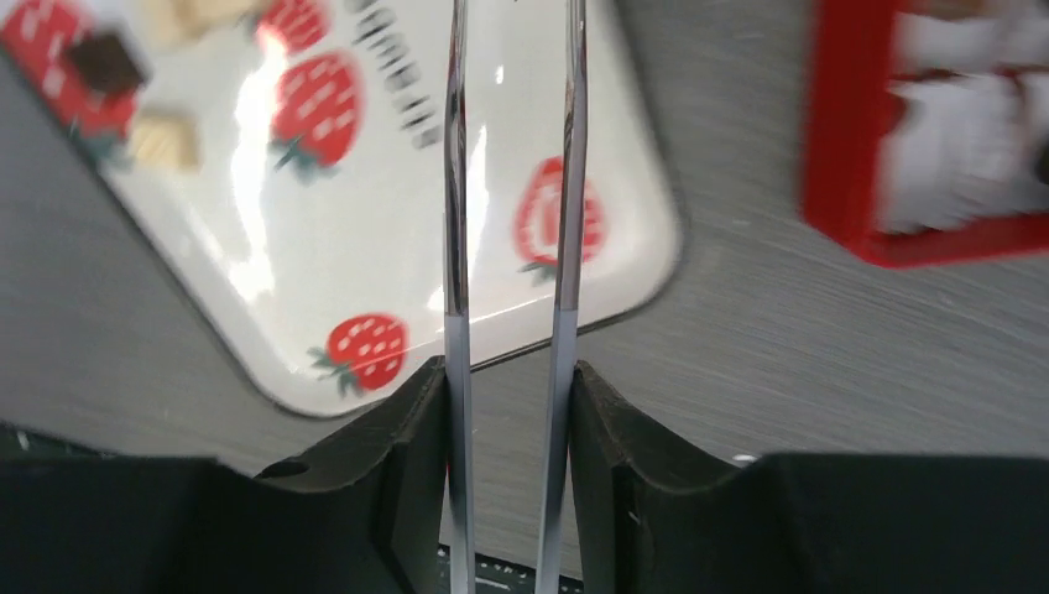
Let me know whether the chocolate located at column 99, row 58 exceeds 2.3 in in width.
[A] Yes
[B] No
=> B
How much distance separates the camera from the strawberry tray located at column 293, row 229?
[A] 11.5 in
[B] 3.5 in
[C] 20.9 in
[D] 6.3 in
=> A
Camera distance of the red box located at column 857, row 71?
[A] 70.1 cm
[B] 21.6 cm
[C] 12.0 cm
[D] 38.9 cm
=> B
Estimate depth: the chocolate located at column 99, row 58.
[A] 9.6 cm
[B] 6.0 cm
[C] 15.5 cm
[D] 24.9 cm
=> D
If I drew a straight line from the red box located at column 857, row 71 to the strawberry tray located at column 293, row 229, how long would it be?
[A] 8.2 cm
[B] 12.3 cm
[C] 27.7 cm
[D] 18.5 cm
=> C
